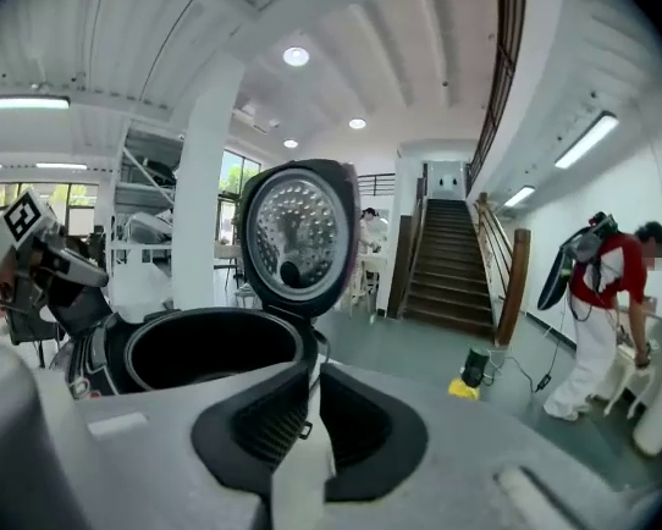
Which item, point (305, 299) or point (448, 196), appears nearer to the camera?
point (305, 299)

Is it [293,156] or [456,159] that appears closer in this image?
[456,159]

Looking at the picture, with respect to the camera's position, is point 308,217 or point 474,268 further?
point 474,268

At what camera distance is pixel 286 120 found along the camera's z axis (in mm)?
4942

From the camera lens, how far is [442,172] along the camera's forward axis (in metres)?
4.755

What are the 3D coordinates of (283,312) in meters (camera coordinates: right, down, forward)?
(-0.089, 0.090, 0.337)

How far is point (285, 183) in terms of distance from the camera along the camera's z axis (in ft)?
0.996

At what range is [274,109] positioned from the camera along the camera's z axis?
4385mm

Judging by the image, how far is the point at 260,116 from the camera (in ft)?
15.132

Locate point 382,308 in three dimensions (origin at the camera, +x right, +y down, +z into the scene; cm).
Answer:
(67.8, 55.7, 232.7)

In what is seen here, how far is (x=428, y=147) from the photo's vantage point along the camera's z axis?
4.667 m

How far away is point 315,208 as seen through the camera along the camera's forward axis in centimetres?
28.7

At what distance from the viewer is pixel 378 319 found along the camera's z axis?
7.233ft

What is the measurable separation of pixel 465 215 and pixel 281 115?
19.253 feet

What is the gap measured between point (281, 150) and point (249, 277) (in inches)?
288.10

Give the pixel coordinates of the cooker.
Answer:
(210, 343)

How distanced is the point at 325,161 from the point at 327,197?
52 mm

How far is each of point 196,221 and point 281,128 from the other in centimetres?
616.5
